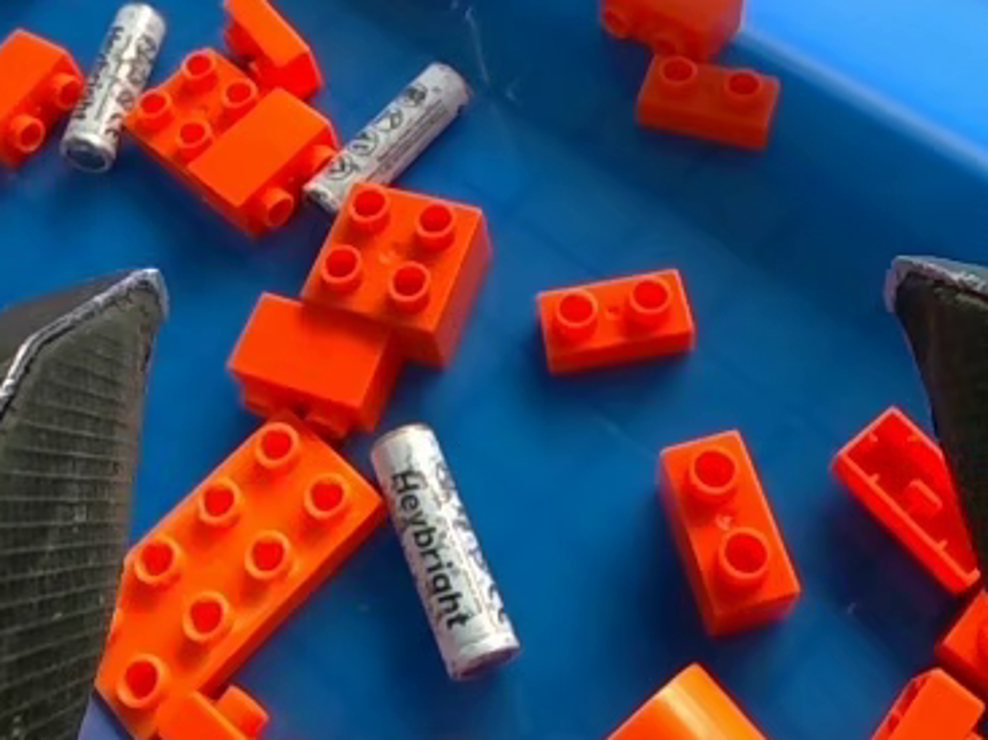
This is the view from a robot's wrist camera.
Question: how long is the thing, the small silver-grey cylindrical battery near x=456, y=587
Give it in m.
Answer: around 0.045 metres

